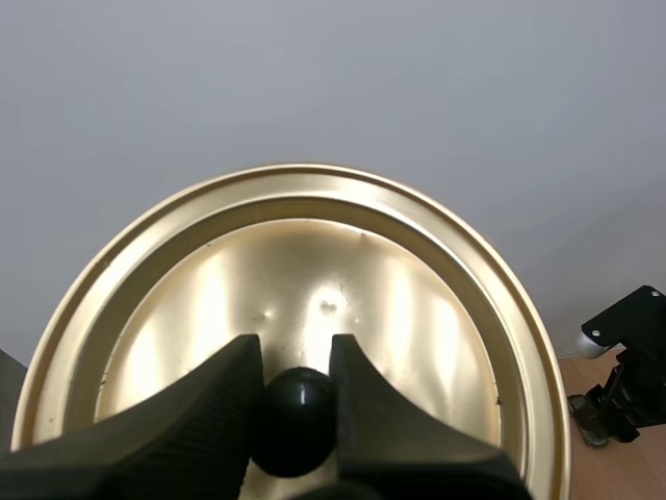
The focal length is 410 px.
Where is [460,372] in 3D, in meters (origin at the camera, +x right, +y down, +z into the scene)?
(0.042, 0.043, 0.142)

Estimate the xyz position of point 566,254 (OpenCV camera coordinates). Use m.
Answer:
(0.258, 0.006, 0.460)

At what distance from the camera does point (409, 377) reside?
5.57 inches

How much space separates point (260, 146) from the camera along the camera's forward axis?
347 mm

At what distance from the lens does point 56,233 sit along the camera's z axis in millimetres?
383

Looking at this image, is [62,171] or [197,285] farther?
[62,171]

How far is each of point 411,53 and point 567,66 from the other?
0.131 m

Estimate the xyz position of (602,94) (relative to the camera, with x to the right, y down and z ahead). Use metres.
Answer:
(0.224, -0.132, 0.342)

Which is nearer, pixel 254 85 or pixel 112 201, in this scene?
pixel 254 85

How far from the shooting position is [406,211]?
151mm

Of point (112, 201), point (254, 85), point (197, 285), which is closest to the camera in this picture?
point (197, 285)

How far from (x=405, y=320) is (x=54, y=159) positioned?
1.113 ft

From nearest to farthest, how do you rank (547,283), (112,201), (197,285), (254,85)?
1. (197,285)
2. (254,85)
3. (112,201)
4. (547,283)

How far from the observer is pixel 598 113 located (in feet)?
1.155

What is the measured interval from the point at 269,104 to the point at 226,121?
0.125 ft

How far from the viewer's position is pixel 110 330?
0.142 meters

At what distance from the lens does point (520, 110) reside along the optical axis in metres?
0.346

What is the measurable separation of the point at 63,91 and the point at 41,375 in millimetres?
263

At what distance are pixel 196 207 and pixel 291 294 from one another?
0.160 feet

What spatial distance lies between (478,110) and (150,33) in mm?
261

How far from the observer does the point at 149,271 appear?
14.8 cm

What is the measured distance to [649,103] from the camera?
35.1 cm
